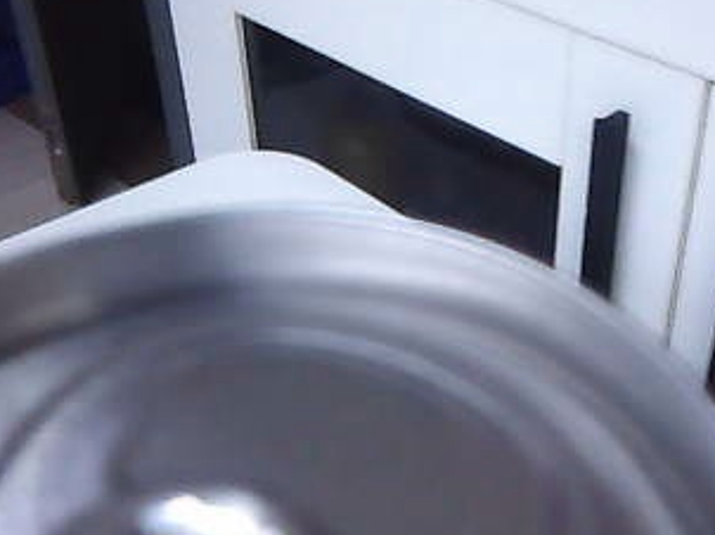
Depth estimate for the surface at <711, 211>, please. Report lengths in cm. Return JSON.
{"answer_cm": 45.2}

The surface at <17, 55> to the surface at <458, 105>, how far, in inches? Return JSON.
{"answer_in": 82.3}

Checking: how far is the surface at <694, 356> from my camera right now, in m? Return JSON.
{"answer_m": 0.496}

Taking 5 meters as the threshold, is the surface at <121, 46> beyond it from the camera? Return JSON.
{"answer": false}

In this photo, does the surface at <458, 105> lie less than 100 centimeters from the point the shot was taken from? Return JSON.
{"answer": true}

